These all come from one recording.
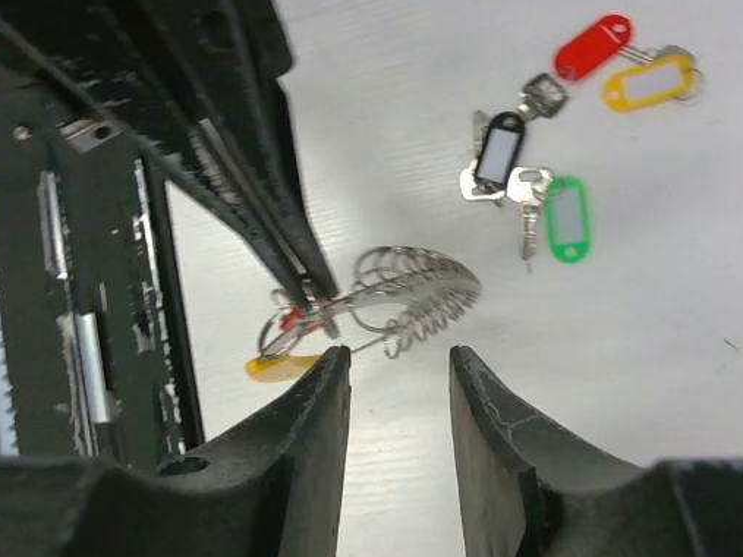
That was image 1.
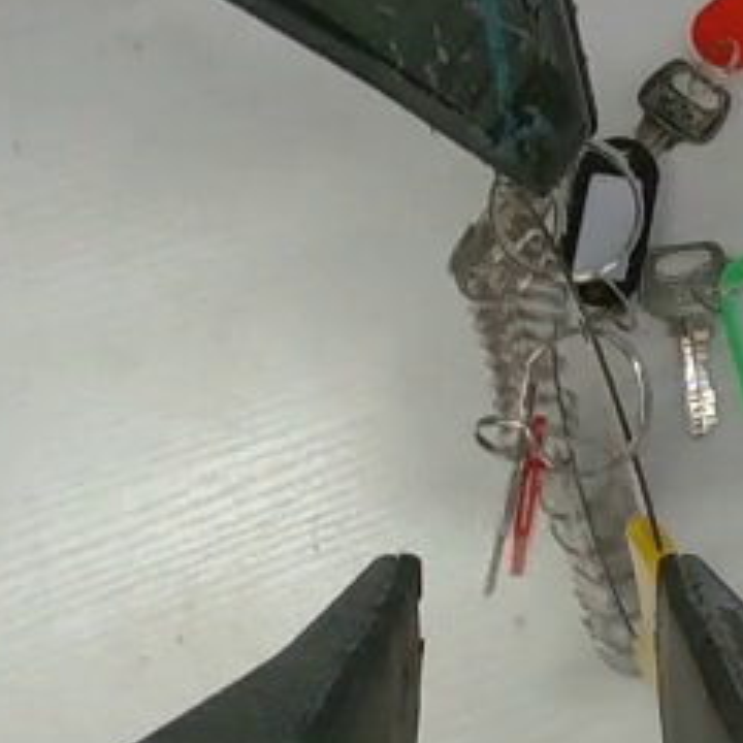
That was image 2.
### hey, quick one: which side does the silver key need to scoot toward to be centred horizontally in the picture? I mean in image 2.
left

